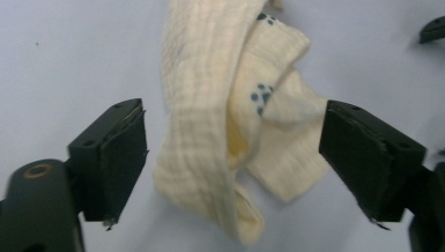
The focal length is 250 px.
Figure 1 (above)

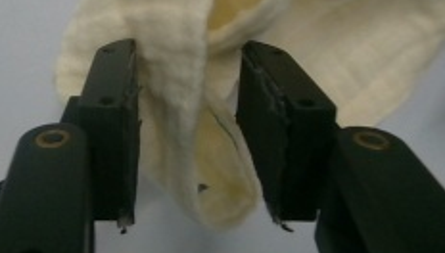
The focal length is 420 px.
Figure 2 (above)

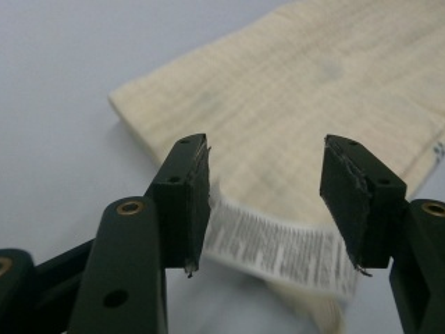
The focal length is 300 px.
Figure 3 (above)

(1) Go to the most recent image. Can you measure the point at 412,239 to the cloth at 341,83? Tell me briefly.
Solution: Approximately 15.7 cm.
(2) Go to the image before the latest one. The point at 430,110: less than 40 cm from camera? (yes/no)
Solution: yes
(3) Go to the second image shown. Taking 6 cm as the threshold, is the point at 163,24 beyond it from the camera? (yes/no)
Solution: yes
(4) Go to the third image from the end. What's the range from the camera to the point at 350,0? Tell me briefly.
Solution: 20.7 cm from the camera.
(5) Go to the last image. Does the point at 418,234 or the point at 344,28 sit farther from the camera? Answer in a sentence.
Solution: The point at 344,28 is the more distant one.
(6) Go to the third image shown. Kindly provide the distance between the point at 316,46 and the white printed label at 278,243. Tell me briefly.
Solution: approx 16.1 cm
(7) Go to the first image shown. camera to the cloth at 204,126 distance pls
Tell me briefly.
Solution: Looks like 11.4 cm.
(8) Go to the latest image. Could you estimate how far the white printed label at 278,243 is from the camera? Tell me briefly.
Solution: Approximately 11.9 cm.
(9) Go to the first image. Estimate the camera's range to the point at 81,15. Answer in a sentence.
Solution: That's 18.7 cm.
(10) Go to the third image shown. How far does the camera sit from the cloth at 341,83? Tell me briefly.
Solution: About 19.9 cm.
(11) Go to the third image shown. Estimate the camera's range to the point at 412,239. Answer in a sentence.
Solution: It's roughly 6.6 cm from the lens.
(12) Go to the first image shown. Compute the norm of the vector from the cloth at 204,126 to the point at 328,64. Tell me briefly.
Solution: Just about 13.1 cm.
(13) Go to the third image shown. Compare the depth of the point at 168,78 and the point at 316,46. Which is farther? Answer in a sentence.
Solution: The point at 316,46 is farther.
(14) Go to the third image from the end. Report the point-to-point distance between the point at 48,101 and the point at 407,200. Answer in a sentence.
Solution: The distance is about 20.8 cm.
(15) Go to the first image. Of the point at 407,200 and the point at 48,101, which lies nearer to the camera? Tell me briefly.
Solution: The point at 407,200, it seems.
